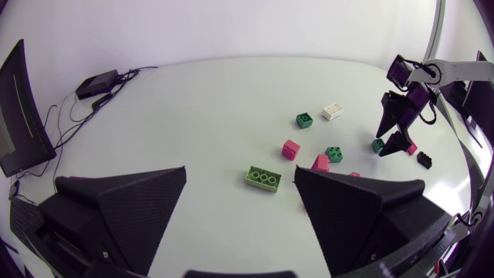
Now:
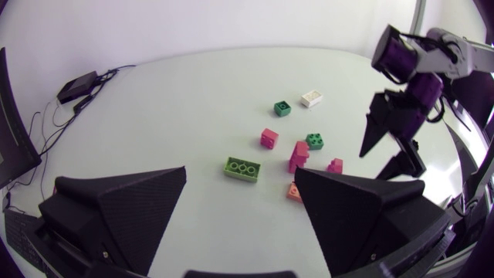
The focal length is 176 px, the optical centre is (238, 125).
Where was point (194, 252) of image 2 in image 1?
[209, 257]
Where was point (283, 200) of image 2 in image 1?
[301, 211]
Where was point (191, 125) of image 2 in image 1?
[214, 131]
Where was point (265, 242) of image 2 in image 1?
[281, 251]
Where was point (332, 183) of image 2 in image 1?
on the gripper
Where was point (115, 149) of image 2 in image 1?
[134, 149]
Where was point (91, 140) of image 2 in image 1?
[109, 138]
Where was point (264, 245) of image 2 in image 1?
[279, 254]
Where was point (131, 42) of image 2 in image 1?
[154, 44]
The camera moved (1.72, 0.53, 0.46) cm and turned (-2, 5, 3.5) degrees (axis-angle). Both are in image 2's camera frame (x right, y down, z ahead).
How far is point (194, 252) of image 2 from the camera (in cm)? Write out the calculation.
Same point in image 1: (209, 257)
Lens distortion: too large to triangulate
Estimated depth ≈ 22.3 cm
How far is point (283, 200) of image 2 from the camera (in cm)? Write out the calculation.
Same point in image 1: (301, 211)
Lens distortion: too large to triangulate
Estimated depth ≈ 28.6 cm
